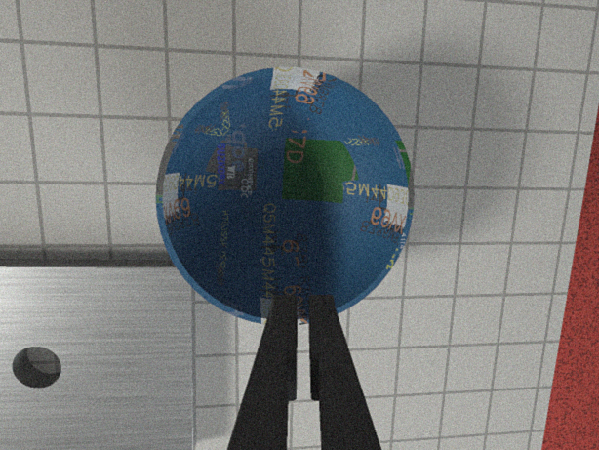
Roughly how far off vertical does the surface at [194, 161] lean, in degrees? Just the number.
28
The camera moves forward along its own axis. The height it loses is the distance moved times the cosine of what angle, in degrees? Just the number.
13
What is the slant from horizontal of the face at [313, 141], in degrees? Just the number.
40
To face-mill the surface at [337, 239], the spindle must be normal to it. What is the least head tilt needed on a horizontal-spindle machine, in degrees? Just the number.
44
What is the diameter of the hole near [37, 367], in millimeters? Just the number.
29
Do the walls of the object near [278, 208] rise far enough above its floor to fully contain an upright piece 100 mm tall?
no
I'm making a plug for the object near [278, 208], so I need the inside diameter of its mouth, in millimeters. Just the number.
123
